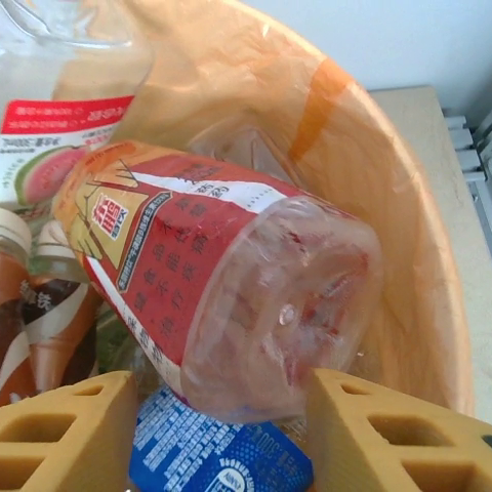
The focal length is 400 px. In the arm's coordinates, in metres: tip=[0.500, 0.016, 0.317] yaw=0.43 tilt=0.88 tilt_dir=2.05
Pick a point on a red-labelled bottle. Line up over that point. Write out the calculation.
Red-labelled bottle: at (203, 278)
Where the gripper would land: (222, 389)
Gap right in the picture ≈ -0.003 m
Gap up in the picture ≈ 0.021 m
Picture right, in the arm's axes = (cos(yaw), sin(yaw)) = (cos(0.43), sin(0.43)) = (0.909, 0.417)
Picture up, in the arm's axes = (-sin(yaw), cos(yaw)) = (-0.417, 0.909)
Move = gap right · picture right + gap up · picture up = -0.003 · (0.909, 0.417) + 0.021 · (-0.417, 0.909) = (-0.011, 0.018) m
Goal = tip + move = (0.500, 0.016) + (-0.011, 0.018) = (0.489, 0.034) m
Length of the move = √((-0.011)² + 0.018²) = 0.021 m
Lined up to begin with (within 0.02 m)? 0.021 ≥ 0.02, so no
